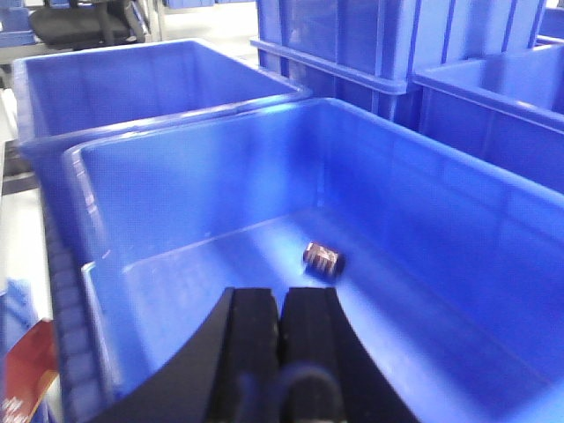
The spot at pixel (295, 196) and the small brown cylindrical capacitor: which one is nearer to the camera? Reply in plain English. Don't guess: give 'null' if it isn't shown. The small brown cylindrical capacitor, I think.
I want to know how far the spot at pixel (475, 398) is from the spot at pixel (514, 366). Measure in millimeters. Reply in plain English. Around 54mm.
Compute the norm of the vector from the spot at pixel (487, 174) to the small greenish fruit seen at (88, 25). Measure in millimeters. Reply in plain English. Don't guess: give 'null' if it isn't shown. null
